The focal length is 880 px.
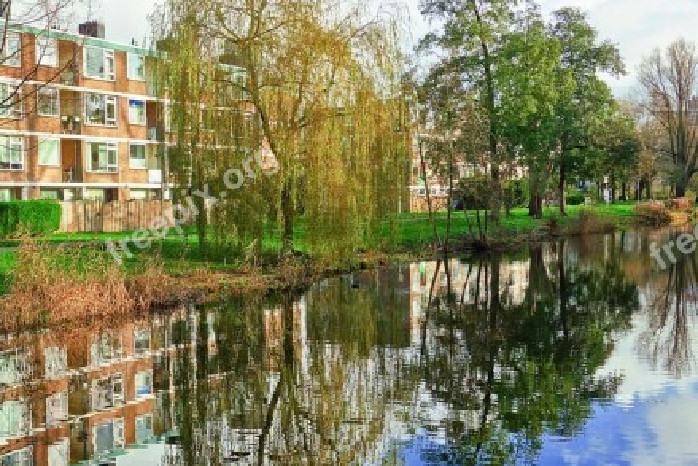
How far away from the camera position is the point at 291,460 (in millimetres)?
8833

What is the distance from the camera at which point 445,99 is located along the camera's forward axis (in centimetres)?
4520

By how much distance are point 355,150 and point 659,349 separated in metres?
13.5

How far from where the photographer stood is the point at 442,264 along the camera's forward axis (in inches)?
1425

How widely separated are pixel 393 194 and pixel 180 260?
7.78 metres

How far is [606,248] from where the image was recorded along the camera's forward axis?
147 ft

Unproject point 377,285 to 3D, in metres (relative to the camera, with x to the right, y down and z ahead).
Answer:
(0.86, 1.63, 27.41)

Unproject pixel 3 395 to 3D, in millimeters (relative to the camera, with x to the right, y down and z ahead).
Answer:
(-4670, 2199, 11351)

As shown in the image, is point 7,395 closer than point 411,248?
Yes

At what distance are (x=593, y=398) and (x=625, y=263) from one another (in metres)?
25.1

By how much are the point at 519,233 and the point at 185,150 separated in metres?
27.6

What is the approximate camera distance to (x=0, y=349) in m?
15.1

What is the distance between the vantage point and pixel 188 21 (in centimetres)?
2577

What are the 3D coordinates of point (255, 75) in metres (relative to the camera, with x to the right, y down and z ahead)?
(-2.87, -4.79, 26.67)

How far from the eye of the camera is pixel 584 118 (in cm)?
6123

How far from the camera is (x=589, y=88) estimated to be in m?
61.9

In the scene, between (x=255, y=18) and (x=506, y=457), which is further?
(x=255, y=18)

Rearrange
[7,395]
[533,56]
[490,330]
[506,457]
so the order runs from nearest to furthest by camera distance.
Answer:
[506,457], [7,395], [490,330], [533,56]

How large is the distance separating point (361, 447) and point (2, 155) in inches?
1582

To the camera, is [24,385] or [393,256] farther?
[393,256]

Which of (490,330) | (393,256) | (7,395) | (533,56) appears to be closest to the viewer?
(7,395)

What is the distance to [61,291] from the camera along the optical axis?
59.4 feet

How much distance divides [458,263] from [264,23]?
14.7 metres
